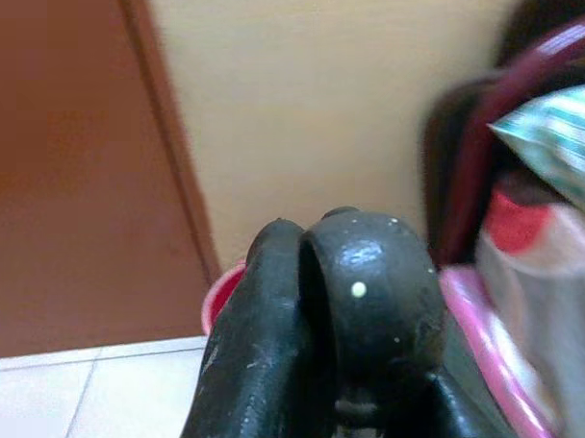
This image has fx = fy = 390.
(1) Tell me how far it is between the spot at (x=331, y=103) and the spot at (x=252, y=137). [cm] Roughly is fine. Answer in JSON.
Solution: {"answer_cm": 15}
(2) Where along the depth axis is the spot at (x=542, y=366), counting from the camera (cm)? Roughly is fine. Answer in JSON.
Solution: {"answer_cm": 48}
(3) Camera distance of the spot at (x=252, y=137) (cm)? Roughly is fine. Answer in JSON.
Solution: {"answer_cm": 68}
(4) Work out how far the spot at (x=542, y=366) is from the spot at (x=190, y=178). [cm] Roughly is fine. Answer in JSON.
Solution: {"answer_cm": 62}
